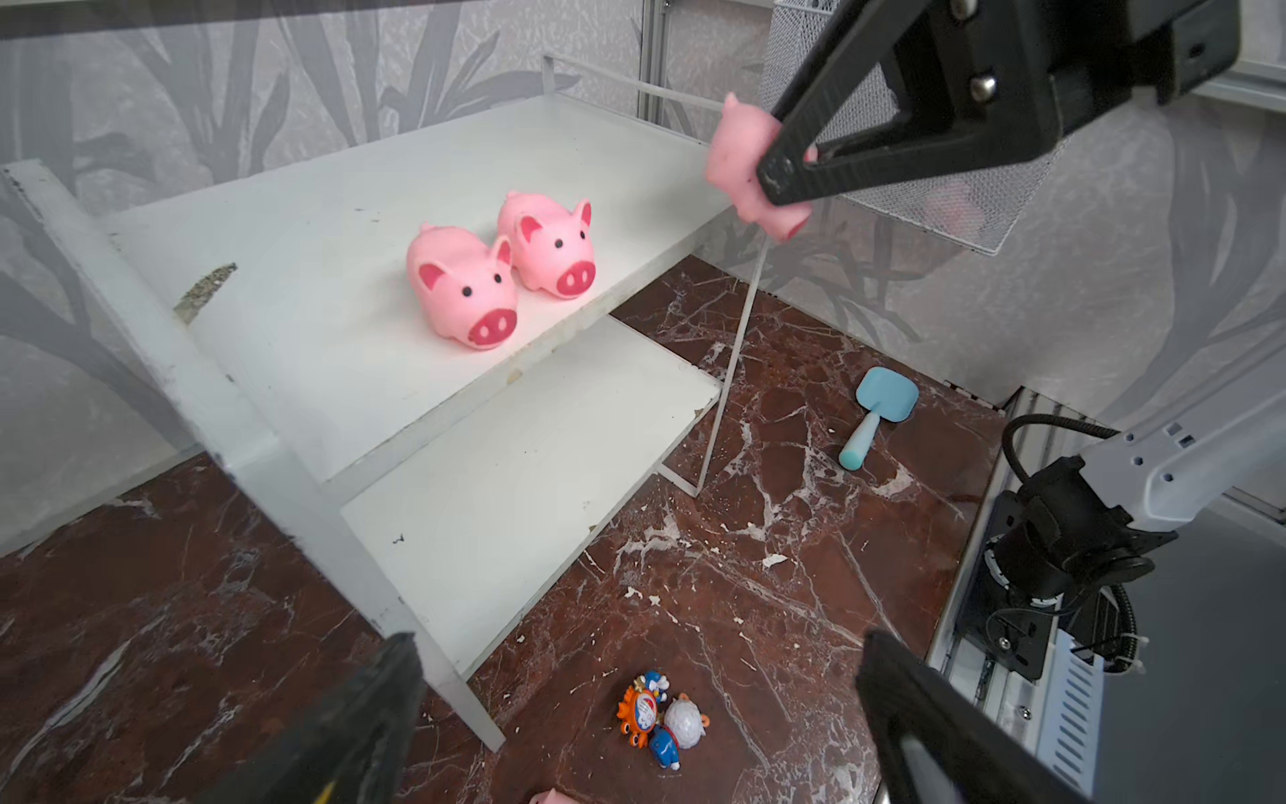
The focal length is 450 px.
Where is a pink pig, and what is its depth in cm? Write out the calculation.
Pixel: (457, 272)
Edge pixels: (461, 228), (461, 342)
Size in pixels = 342 − 228 = 114 px
True size ≈ 3.9 cm
Distance from the camera = focal length × true size ÷ size in pixels = 450 × 3.9 ÷ 114 = 15.4 cm
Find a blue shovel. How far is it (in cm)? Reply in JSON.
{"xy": [886, 392], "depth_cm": 62.7}
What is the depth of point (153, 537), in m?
0.449
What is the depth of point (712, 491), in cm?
52.4
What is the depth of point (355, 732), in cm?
7.4
